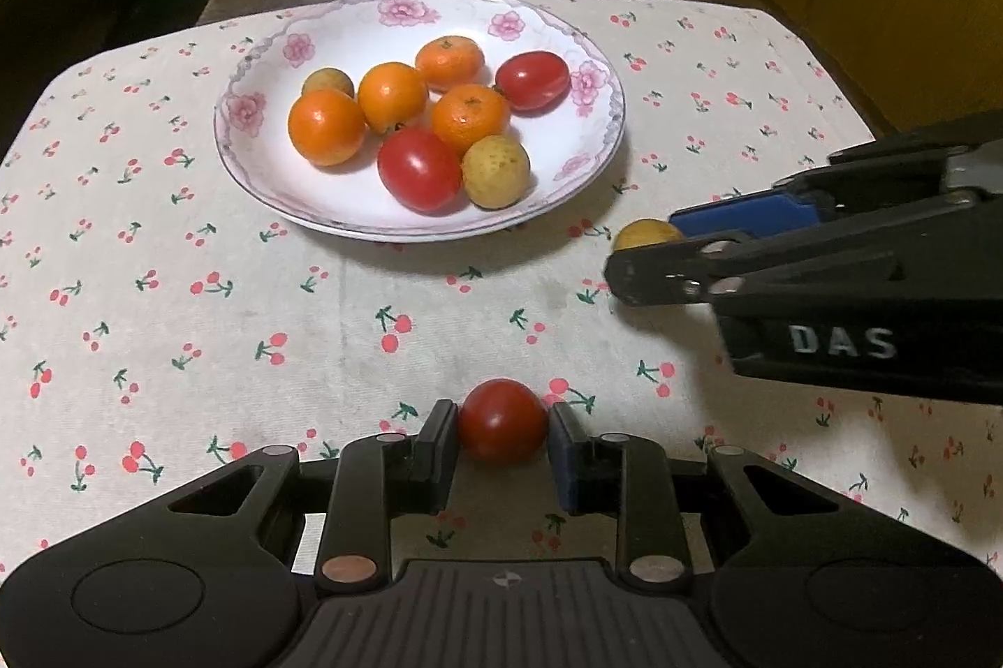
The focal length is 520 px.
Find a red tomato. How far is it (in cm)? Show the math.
Location: (501, 421)
Edge pixels: (503, 378), (503, 465)
Apparent span = 465 - 378 = 87 px
Actual span ≈ 2.6 cm
Depth = focal length · actual span / apparent span = 520 · 2.6 / 87 = 15.5 cm
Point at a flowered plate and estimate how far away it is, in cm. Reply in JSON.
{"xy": [578, 152], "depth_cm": 22.2}
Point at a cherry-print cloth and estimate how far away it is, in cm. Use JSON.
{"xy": [159, 257], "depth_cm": 19.6}
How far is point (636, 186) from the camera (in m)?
0.24
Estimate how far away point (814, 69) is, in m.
0.33
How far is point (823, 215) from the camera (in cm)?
14.1
